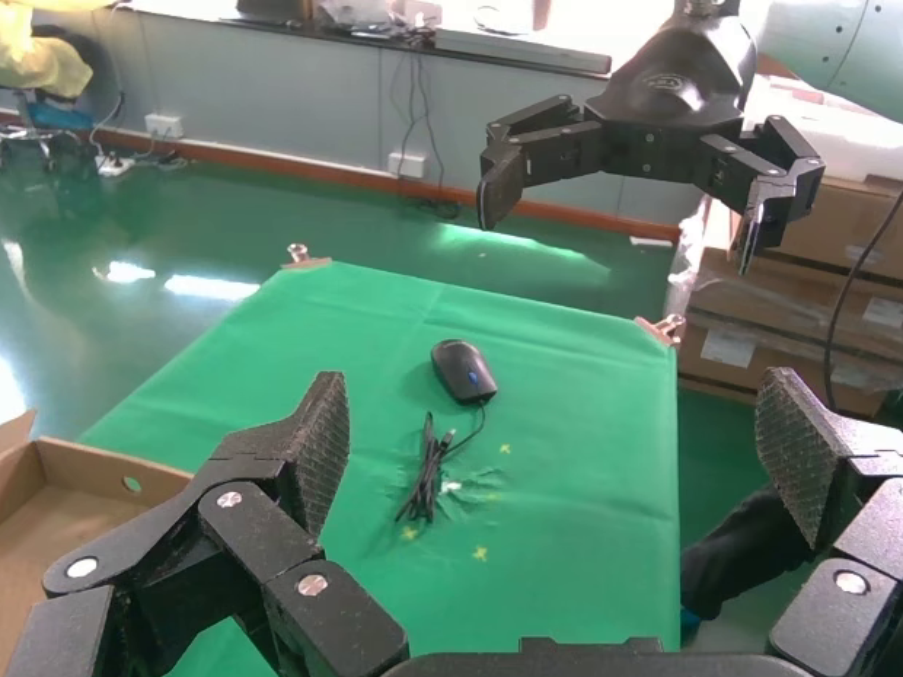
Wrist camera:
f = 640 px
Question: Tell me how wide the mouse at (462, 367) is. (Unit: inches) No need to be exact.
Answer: 2 in

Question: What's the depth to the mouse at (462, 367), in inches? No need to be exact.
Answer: 29 in

